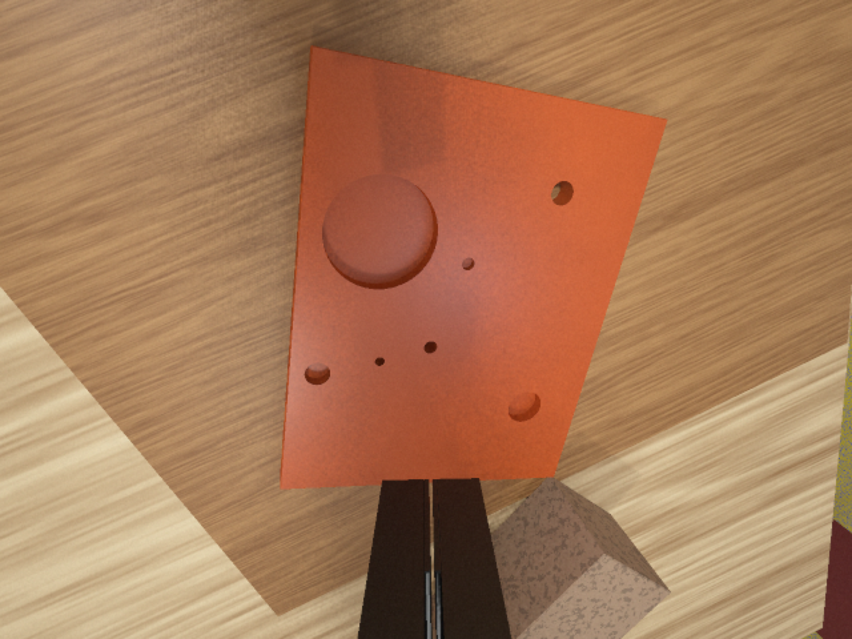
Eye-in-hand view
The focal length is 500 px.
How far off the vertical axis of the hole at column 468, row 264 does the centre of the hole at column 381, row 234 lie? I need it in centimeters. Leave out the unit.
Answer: 4.3
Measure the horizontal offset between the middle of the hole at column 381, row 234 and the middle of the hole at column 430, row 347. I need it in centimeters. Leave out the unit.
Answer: 6.2
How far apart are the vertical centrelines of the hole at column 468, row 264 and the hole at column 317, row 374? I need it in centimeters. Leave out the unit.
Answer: 8.8
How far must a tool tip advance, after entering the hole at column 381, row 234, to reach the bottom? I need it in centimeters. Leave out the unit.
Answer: 0.8
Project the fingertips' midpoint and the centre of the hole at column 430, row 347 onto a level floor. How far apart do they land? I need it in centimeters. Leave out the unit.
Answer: 3.7
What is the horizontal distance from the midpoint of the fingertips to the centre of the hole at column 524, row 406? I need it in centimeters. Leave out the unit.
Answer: 10.6
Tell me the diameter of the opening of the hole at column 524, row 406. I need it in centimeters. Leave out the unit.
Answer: 1.9
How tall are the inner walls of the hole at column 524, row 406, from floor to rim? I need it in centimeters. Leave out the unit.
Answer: 0.7
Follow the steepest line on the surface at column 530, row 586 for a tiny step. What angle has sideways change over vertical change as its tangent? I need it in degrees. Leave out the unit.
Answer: 0
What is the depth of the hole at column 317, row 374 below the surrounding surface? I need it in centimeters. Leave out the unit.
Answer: 0.7
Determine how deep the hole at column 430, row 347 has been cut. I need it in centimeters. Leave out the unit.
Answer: 0.8
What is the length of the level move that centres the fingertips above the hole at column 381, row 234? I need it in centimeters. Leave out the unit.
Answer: 4.1
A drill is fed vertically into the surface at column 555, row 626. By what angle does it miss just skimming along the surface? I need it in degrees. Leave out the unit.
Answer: 90
